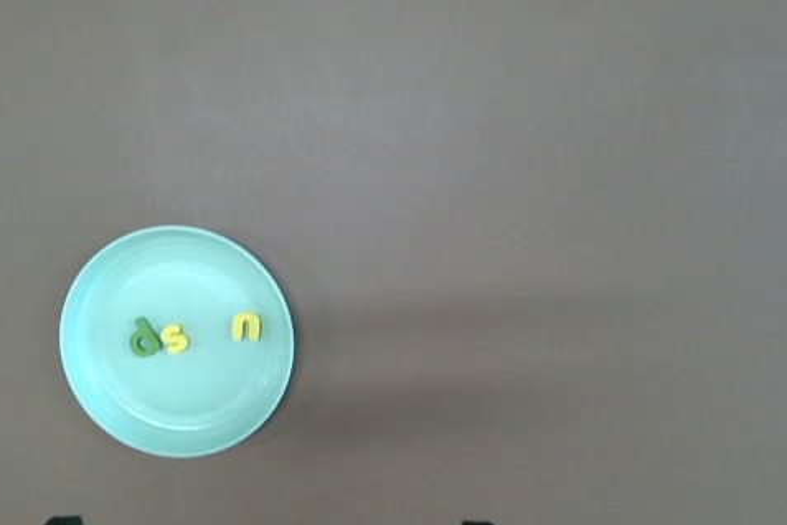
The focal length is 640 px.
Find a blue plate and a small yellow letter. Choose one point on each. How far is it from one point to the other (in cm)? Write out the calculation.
Blue plate: pixel (175, 319), depth ≈ 55.4 cm
Small yellow letter: pixel (245, 319), depth ≈ 54.8 cm
Gap in the image plane ≈ 6.1 cm
Depth gap = 55.4 − 54.8 = 0.6 cm
Total distance = √(gap in the image plane² + depth gap²) = √(6.1² + 0.6²) = 6.1 cm
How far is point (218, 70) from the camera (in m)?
0.529
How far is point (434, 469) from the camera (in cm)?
57.0
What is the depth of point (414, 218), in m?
0.540
